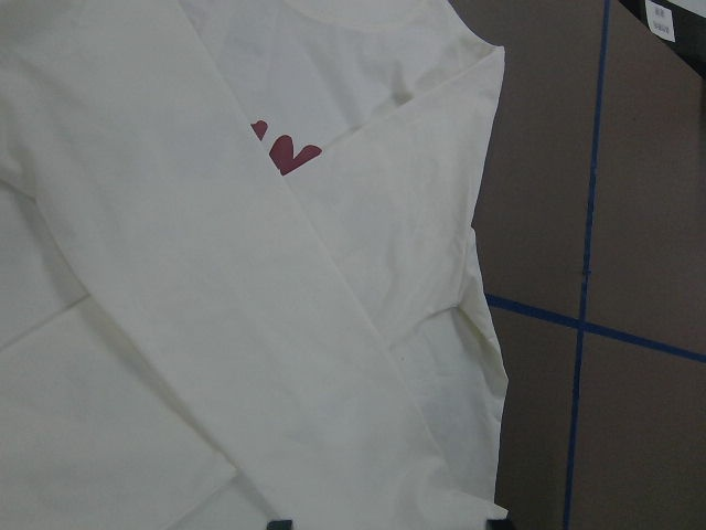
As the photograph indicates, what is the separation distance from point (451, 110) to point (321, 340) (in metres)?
0.229

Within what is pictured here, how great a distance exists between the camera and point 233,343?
0.323 meters

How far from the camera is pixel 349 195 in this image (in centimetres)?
37.7

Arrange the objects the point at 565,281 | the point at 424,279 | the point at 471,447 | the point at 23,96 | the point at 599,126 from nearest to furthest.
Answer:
1. the point at 23,96
2. the point at 424,279
3. the point at 471,447
4. the point at 565,281
5. the point at 599,126

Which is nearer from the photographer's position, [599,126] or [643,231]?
[599,126]

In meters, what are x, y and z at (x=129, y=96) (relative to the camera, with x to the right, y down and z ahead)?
(-0.131, -0.100, 0.300)

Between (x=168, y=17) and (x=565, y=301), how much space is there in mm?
433

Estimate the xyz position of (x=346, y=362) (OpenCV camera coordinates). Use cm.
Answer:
(-0.5, 6.7, 36.5)

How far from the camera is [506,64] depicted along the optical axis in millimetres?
496

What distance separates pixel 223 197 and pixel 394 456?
0.225m

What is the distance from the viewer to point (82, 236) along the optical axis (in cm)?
28.2

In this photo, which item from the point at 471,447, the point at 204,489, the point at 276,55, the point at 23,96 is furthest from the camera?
the point at 471,447

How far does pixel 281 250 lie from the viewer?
1.136 feet

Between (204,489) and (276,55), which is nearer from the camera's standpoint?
(204,489)

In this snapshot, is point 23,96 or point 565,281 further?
point 565,281

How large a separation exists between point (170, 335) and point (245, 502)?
115 mm

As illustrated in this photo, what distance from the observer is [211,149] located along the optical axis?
32.4 cm

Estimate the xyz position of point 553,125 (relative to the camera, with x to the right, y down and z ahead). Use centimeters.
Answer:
(20.6, -14.7, 53.0)

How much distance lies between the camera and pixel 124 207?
295 millimetres

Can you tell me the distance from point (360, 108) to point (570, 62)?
30.1 centimetres

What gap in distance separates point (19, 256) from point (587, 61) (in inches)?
22.84

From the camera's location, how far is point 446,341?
42.1 centimetres

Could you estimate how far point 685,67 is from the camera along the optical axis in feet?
2.344
